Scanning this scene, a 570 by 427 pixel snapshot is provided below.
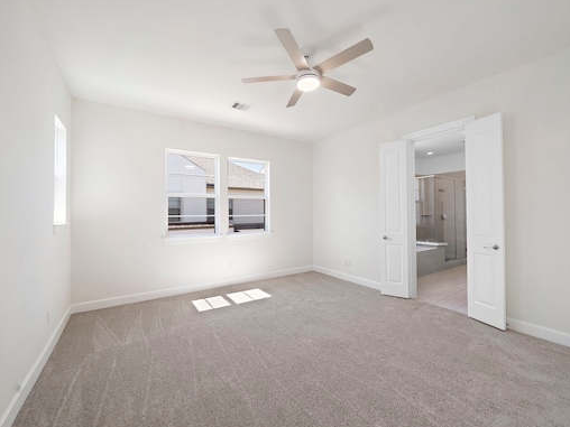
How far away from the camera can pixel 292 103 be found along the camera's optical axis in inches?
113

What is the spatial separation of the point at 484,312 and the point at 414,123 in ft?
8.53

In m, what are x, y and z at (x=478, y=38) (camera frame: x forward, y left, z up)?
(2.20, -1.74, 1.57)

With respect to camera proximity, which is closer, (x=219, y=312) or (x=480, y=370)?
(x=480, y=370)

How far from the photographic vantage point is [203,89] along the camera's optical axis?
10.7 feet

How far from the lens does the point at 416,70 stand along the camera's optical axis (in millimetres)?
2735

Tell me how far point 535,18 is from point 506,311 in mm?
2832

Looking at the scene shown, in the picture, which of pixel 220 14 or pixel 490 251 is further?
pixel 490 251

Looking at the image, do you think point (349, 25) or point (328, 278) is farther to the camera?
point (328, 278)

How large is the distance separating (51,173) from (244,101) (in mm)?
2221

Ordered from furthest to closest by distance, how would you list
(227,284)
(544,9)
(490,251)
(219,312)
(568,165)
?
(227,284), (219,312), (490,251), (568,165), (544,9)

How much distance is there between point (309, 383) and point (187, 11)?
2996mm

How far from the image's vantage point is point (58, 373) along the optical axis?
2.31 m

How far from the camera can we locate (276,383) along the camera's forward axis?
2051mm

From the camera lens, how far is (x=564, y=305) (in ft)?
7.81

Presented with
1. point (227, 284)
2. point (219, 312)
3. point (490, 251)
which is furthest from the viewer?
point (227, 284)

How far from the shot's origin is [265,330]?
2983mm

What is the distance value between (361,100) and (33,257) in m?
3.81

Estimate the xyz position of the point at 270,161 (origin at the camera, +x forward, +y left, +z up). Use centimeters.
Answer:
(521, 25, 103)

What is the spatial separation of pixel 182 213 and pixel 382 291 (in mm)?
3479

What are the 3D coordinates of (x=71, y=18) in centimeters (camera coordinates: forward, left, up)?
(218, 168, 155)

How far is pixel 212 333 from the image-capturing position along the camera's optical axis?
2950mm

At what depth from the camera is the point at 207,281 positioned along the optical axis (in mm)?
4560
